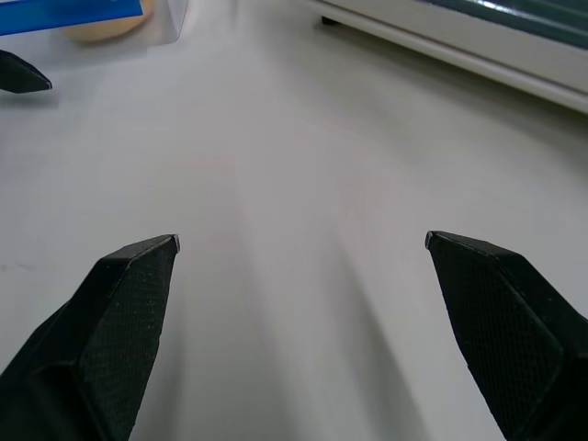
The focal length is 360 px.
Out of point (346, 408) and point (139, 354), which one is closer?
point (139, 354)

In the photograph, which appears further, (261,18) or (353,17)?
(261,18)

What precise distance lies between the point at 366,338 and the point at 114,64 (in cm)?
28.9

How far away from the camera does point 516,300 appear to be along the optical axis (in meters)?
0.065

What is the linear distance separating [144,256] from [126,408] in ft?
0.100

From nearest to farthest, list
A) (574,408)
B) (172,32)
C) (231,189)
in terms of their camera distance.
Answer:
(574,408) < (231,189) < (172,32)

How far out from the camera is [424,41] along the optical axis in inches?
8.15

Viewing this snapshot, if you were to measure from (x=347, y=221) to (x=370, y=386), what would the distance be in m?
0.071

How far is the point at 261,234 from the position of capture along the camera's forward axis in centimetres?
16.7

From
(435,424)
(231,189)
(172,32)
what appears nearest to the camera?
(435,424)

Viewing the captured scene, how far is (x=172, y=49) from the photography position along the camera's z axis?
11.75 inches

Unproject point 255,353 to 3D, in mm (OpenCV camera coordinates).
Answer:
(-12, 49, 132)

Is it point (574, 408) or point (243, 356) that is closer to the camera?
point (574, 408)

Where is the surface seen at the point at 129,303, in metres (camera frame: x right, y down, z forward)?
(-0.031, 0.017, 0.071)

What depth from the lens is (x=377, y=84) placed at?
23.0cm

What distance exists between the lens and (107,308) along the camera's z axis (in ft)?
0.205

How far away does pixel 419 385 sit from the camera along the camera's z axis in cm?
11.8

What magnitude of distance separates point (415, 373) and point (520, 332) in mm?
65

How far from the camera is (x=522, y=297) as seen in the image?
0.211 feet

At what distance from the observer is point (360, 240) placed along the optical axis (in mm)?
159

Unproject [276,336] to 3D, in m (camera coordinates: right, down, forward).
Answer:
(-0.005, 0.044, 0.136)

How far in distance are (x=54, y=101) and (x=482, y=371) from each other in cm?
31.1

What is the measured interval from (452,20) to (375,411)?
0.634 ft
